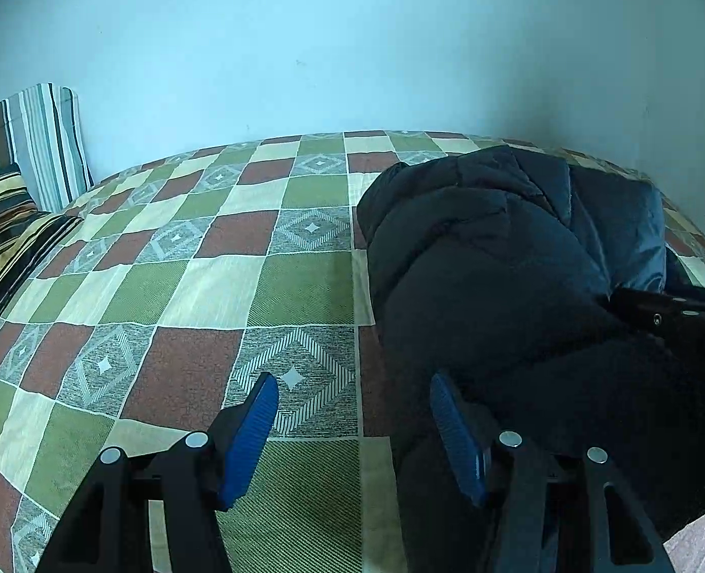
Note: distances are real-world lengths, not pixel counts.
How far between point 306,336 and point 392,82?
2.222 ft

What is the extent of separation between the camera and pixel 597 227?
0.136 metres

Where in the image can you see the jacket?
[497, 288]

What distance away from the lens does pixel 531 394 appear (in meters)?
0.100

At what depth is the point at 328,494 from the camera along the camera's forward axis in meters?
0.151

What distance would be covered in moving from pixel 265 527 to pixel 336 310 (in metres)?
0.187

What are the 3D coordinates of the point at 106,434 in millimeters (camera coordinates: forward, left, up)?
(168, 196, -114)

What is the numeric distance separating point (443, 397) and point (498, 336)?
4.2cm

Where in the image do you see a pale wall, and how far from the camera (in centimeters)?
(355,49), 59.0 centimeters

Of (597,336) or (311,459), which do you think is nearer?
(597,336)

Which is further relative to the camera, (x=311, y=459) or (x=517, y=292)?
(x=311, y=459)

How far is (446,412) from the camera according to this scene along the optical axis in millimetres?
92

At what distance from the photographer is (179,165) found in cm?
64.2

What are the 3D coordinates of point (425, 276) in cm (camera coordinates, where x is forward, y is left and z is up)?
(16.6, -3.9, 0.5)

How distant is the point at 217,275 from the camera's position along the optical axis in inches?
12.55

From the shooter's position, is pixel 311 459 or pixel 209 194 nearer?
pixel 311 459

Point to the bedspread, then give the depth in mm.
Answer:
(193, 298), 293 mm

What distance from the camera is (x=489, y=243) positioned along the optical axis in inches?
5.88

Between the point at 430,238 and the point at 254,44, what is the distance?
2.454 feet

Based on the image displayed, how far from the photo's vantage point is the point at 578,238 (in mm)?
135
